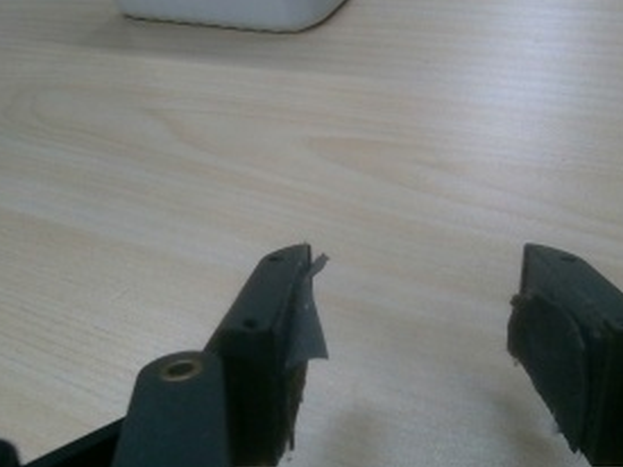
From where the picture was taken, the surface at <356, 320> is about one hundred forty millimetres away.
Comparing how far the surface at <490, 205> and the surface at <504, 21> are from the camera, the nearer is the surface at <490, 205>.
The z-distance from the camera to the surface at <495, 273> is one hundred forty-one millimetres.
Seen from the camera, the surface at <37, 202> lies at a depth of two hundred four millimetres.
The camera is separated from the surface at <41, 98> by two hundred fifty-nine millimetres.
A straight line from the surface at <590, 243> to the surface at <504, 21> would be one hundred forty-four millimetres long.
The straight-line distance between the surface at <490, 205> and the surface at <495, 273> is thirty millimetres.
